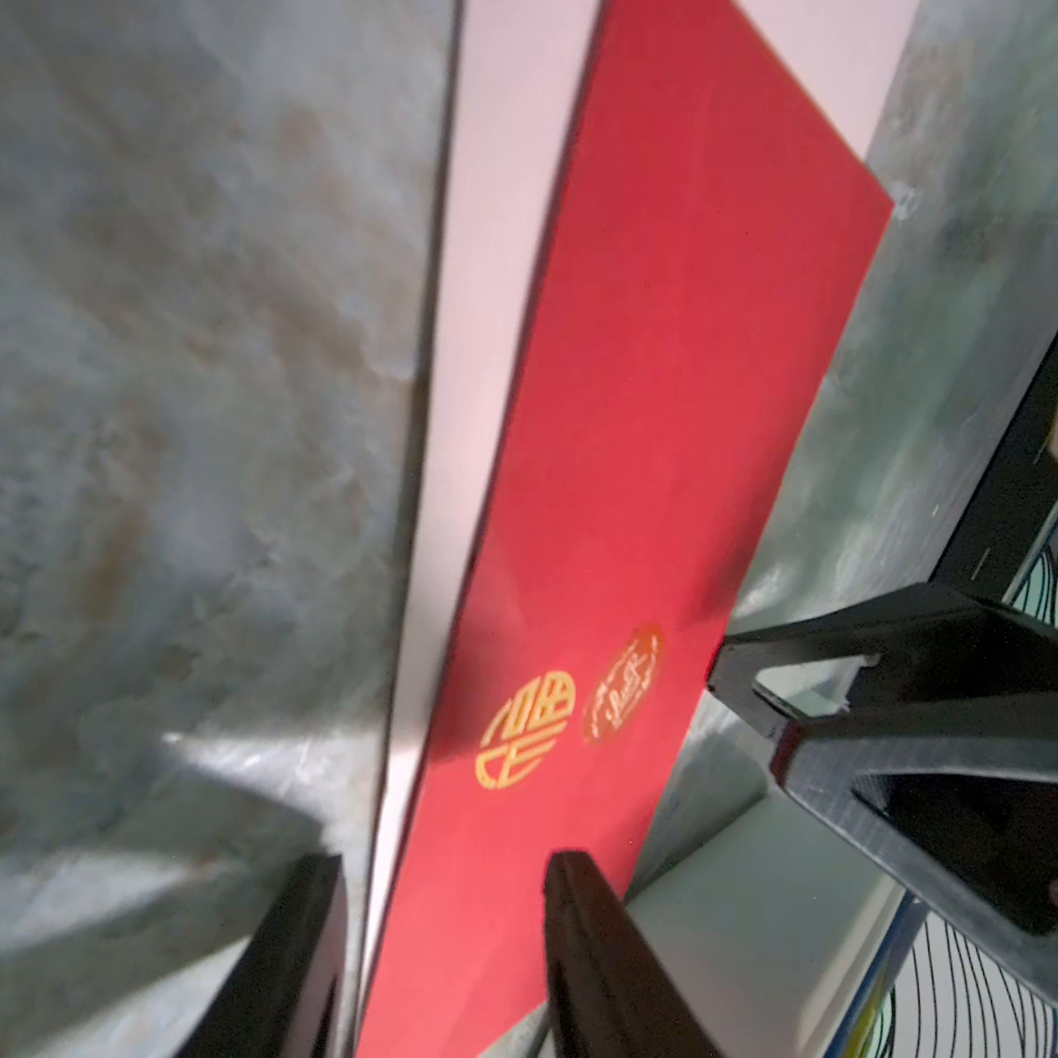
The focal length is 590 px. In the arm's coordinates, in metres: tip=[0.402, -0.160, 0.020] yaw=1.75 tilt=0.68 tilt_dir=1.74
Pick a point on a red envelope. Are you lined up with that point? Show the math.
Red envelope: pixel (720, 218)
Going straight down, the gripper lands at: (393, 814)
Offset right in the image ≈ 0.068 m
Offset up in the image ≈ 0.087 m
Image right, in the arm's axes = (cos(yaw), sin(yaw)) = (cos(1.75), sin(1.75)) = (-0.178, 0.984)
Image up, in the arm's axes = (-sin(yaw), cos(yaw)) = (-0.984, -0.178)
Move = offset right × image right + offset up × image up = 0.068 × (-0.178, 0.984) + 0.087 × (-0.984, -0.178) = (-0.098, 0.051) m
New position = tip + move = (0.402, -0.160) + (-0.098, 0.051) = (0.304, -0.109) m
Distance to move = √((-0.098)² + 0.051²) = 0.110 m
Lined up (within 0.02 m)? 0.110 ≥ 0.02, so no
